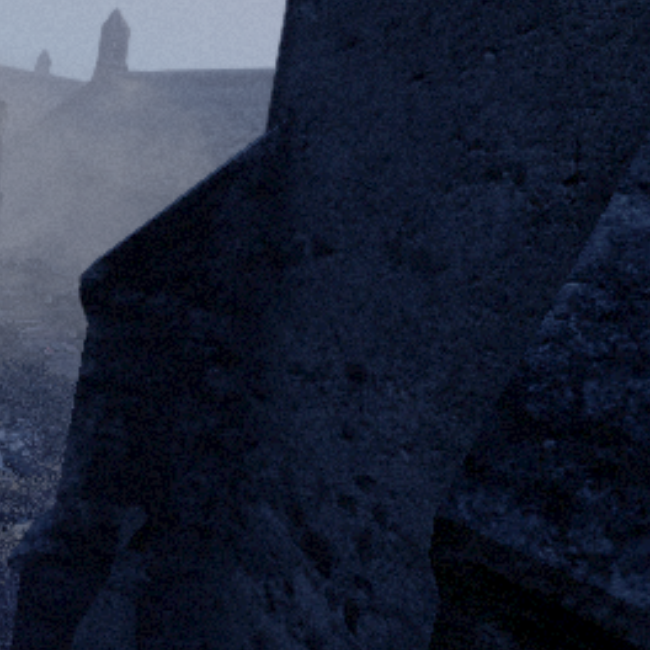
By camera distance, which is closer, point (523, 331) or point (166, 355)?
point (523, 331)

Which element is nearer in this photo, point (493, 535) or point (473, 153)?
point (493, 535)

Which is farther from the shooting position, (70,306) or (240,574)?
(70,306)

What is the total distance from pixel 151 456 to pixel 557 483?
126 inches

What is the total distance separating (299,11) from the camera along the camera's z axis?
452 cm

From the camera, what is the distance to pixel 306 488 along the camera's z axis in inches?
171

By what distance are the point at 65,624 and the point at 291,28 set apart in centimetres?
397

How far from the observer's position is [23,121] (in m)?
60.2

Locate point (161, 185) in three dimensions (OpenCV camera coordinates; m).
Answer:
(-6.82, -5.67, 31.46)

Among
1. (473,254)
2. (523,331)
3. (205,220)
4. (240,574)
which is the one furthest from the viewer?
(240,574)

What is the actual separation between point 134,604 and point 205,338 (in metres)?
1.83

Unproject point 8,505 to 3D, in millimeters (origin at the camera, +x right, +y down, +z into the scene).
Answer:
(-3962, 2247, 9401)

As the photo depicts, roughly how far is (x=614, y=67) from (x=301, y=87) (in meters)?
1.97

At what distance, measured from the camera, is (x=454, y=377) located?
3.51 metres

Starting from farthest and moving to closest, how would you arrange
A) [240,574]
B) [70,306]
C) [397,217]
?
[70,306], [240,574], [397,217]

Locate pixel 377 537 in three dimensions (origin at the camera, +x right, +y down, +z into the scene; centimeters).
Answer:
(23, 103, 387)

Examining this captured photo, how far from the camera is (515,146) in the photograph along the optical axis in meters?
3.28

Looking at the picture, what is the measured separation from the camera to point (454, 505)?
83.5 inches

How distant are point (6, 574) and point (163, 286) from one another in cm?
520

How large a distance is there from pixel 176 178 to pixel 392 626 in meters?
29.2

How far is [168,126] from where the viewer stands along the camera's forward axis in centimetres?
3738

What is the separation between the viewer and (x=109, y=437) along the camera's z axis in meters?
4.71

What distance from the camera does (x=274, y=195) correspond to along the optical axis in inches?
181
